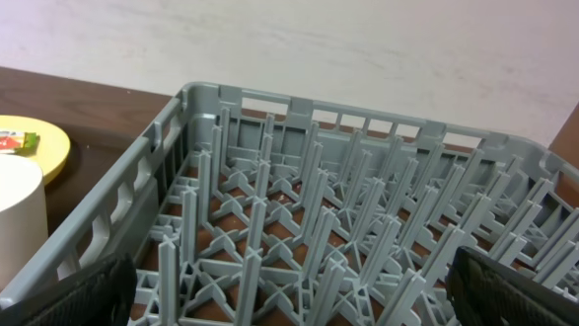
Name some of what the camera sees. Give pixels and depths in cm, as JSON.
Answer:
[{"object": "white cup", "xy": [2, 230], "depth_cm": 20.5}]

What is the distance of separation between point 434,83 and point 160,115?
1.610 feet

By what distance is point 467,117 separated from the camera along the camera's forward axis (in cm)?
62.0

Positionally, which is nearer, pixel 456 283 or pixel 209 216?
pixel 456 283

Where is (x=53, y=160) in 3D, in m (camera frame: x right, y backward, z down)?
(-0.269, -0.360, -0.003)

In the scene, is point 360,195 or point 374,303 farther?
point 360,195

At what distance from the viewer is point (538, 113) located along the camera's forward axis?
0.62 metres

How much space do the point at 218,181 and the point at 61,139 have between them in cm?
20.1

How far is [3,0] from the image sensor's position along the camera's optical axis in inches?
20.53

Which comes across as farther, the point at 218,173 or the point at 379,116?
the point at 379,116

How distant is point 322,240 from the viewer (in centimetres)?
26.4

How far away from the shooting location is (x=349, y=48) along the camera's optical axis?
0.56 m

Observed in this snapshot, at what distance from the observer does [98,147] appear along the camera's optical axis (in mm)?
414

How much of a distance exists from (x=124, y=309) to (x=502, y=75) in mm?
686

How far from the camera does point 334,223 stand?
354mm

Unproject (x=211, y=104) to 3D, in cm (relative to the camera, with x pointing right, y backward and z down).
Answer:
(-10.3, -42.0, -7.7)

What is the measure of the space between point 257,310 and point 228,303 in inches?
0.99

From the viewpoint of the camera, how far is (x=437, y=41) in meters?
0.55
